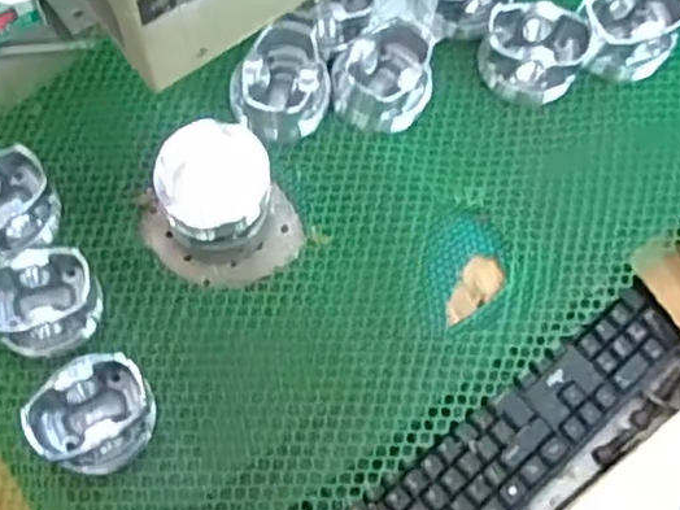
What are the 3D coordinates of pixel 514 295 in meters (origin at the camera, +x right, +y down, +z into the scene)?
(0.132, 0.031, 0.632)

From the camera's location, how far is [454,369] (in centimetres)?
61.0

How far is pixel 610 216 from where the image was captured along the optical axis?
0.660 m

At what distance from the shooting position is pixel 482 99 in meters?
0.696

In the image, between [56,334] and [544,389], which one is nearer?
[56,334]

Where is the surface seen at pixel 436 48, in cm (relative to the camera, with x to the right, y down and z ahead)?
(8.1, -17.4, 69.7)

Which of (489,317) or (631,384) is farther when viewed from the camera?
(631,384)

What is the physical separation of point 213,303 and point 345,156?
15.9cm

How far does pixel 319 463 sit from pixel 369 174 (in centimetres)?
22.7

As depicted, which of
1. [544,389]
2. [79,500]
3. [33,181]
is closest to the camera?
[79,500]

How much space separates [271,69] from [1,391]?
32.7 centimetres

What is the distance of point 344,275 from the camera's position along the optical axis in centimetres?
62.0

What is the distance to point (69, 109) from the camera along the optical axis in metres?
0.664

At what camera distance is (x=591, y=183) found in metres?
0.669

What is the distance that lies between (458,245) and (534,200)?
0.245 feet

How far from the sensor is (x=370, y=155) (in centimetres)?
65.5

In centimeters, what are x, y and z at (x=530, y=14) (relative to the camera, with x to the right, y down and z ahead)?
(15.2, -19.4, 67.6)

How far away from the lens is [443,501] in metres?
0.648

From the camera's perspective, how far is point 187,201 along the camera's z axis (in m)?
0.563

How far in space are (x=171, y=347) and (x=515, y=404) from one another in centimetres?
28.4

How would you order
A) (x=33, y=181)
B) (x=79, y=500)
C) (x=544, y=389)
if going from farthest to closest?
(x=544, y=389), (x=33, y=181), (x=79, y=500)

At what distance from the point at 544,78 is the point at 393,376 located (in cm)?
26.8

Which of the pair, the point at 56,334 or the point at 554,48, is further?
the point at 554,48
